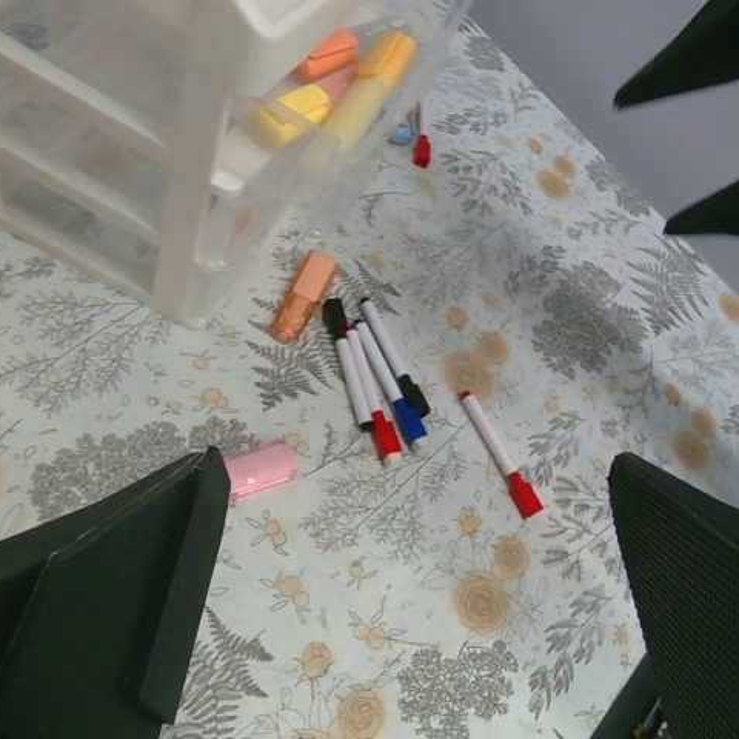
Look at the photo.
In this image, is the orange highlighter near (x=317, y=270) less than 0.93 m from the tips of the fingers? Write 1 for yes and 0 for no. 1
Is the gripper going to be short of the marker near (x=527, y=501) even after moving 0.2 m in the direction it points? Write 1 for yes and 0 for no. 0
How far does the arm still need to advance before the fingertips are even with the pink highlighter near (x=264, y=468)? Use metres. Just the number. 0.137
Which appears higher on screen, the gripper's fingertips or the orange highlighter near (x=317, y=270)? the orange highlighter near (x=317, y=270)
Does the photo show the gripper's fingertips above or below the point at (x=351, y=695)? above
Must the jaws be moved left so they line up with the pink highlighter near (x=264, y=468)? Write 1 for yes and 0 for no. 1
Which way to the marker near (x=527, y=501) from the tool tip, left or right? right
